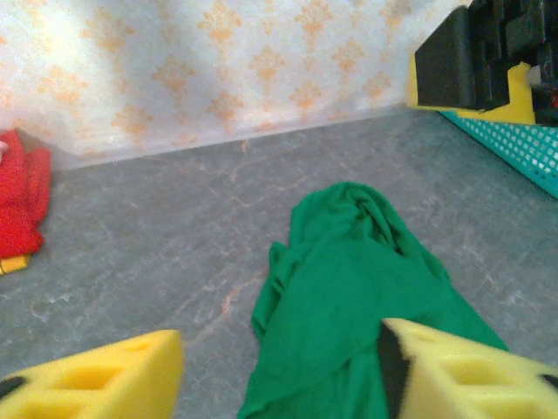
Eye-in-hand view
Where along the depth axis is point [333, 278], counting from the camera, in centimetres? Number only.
31.4
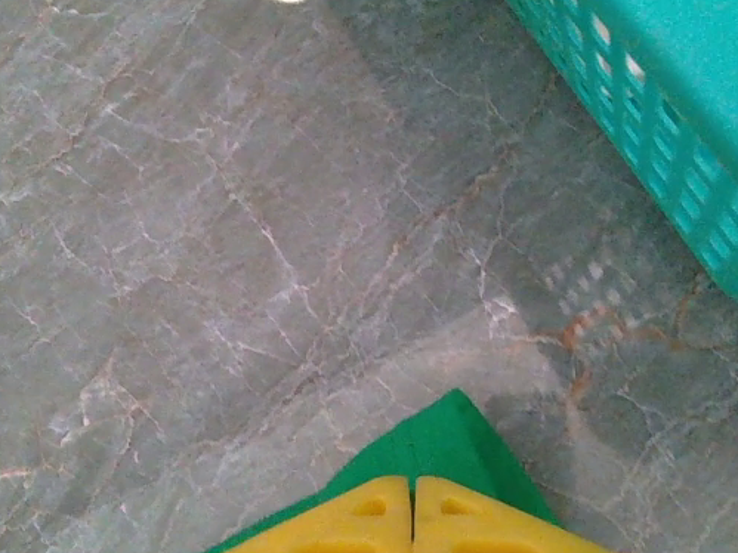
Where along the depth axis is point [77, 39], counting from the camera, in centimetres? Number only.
21.8
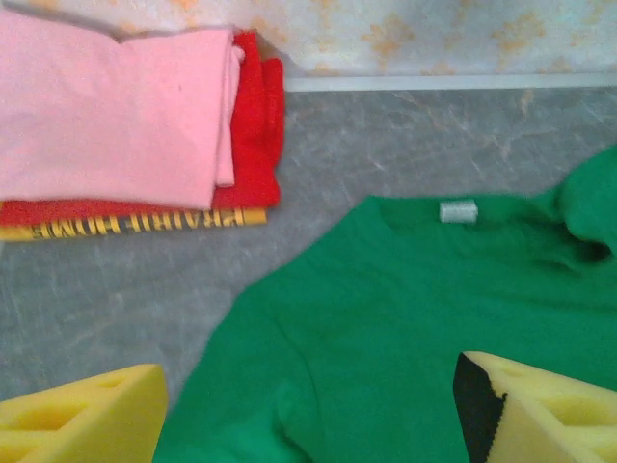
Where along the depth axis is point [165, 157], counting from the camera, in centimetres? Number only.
34.2
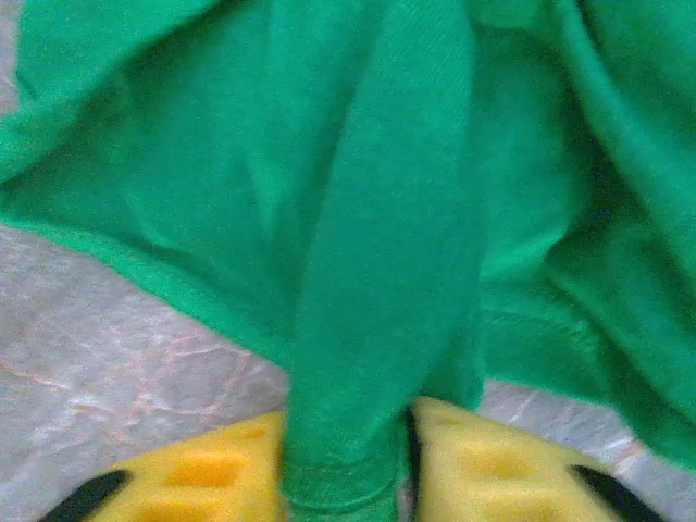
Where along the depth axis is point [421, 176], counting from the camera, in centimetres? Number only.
8.5
